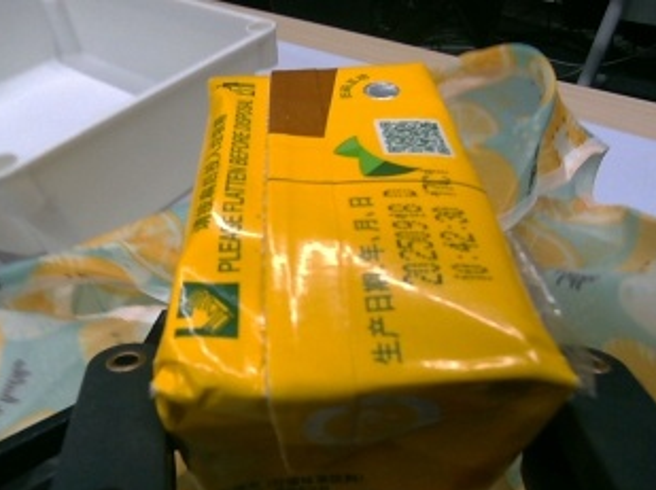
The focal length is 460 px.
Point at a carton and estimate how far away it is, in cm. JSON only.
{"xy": [351, 264], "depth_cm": 6.5}
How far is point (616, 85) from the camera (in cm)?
147.6
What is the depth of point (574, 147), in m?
0.17
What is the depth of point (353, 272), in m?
0.06
